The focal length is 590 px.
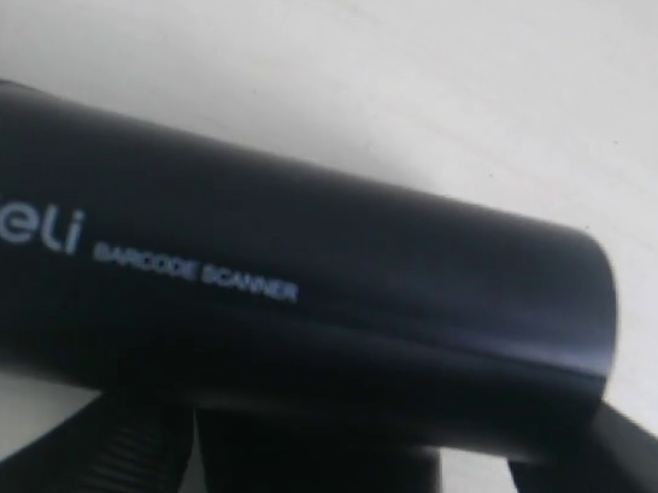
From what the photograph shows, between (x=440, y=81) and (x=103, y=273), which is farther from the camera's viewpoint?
(x=440, y=81)

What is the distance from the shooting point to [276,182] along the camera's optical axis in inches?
3.15

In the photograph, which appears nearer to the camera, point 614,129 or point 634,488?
point 634,488

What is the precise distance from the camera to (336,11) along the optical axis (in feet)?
0.47

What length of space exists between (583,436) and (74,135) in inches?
3.20

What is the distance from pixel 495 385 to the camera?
0.259ft

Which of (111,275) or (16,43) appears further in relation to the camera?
(16,43)

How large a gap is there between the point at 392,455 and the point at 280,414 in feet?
0.09

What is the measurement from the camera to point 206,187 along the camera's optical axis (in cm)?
7.7

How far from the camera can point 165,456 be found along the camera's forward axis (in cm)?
10.5

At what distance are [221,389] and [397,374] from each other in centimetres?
2.3

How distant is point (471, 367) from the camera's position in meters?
0.08

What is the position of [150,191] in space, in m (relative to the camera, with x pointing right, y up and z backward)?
(-0.022, 0.007, -0.075)

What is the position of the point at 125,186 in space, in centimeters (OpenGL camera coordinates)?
(-2.5, 0.7, -7.4)

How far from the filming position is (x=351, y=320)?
0.07m

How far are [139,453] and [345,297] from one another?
0.146 feet

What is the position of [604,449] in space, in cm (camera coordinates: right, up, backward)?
(3.8, -2.8, -8.2)

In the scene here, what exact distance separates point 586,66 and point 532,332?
0.321 feet

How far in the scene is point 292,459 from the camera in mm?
102

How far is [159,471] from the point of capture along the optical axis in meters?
0.10

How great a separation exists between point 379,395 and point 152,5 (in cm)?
11.1
